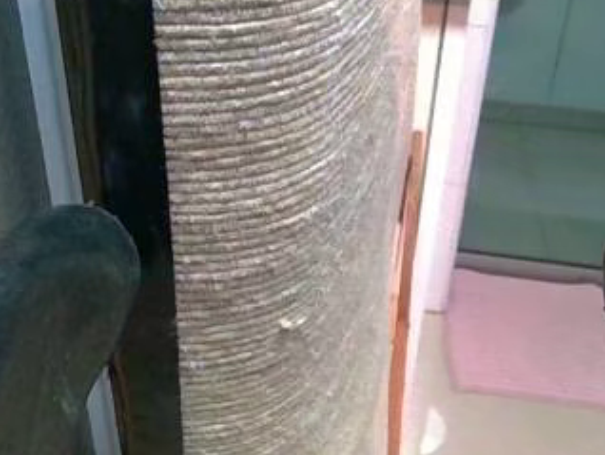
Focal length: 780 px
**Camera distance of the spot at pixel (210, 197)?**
106 millimeters

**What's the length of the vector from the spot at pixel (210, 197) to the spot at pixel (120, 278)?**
19 millimeters

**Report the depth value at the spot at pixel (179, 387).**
122 millimeters

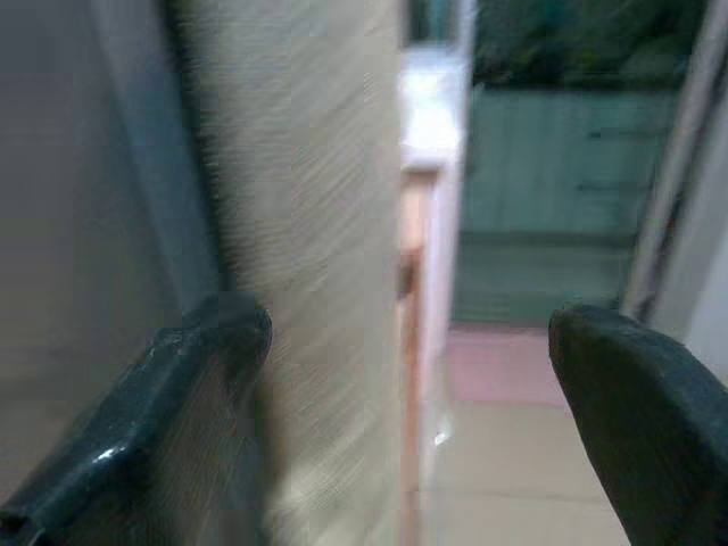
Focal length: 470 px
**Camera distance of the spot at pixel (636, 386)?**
70 millimeters

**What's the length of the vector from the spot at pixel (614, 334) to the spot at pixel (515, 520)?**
999 millimeters

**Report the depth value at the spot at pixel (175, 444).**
62 millimeters

